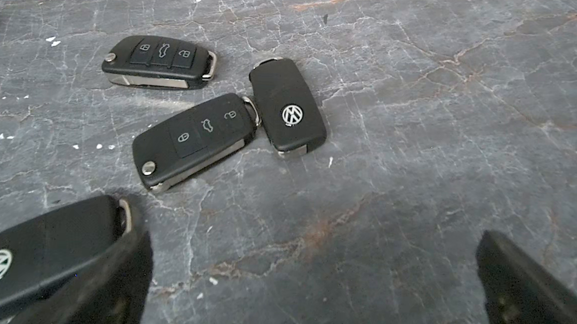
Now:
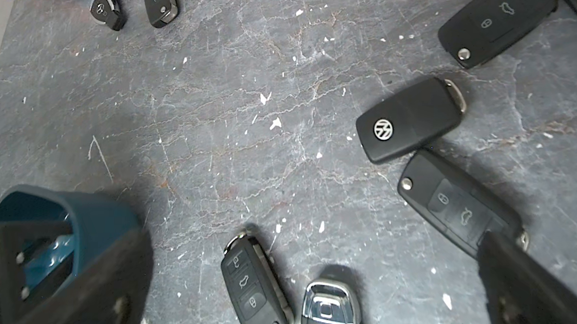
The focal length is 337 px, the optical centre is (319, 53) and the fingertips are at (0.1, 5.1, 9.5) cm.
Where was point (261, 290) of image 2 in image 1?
out of view
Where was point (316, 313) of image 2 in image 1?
out of view
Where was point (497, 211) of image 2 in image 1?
out of view
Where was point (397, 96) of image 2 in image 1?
[44, 216]
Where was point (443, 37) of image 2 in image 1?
[136, 147]
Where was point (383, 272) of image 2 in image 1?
out of view
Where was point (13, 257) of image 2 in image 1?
out of view
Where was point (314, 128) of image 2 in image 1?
out of view
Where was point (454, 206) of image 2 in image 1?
out of view
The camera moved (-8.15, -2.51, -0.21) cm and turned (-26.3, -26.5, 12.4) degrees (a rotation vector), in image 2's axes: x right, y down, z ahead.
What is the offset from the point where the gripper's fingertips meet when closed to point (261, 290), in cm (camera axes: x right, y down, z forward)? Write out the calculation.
Same point in image 1: out of view, so can't triangulate
Depth ≈ 22.5 cm
Right of the camera ≈ -3.9 cm
Down from the camera ≈ 14.8 cm
From the fingertips = (right, down, depth) - fingertips = (-3.9, 14.8, 22.5) - (0.1, 5.1, 9.5) = (-4.0, 9.7, 13.0) cm
Between the fingers? no
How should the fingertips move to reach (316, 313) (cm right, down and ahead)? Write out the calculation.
Same point in image 1: out of view, so can't triangulate
Depth ≈ 20.6 cm
Right of the camera ≈ -0.2 cm
Down from the camera ≈ 14.9 cm
From the fingertips = (right, down, depth) - fingertips = (-0.2, 14.9, 20.6) - (0.1, 5.1, 9.5) = (-0.3, 9.8, 11.1) cm
Between the fingers? no
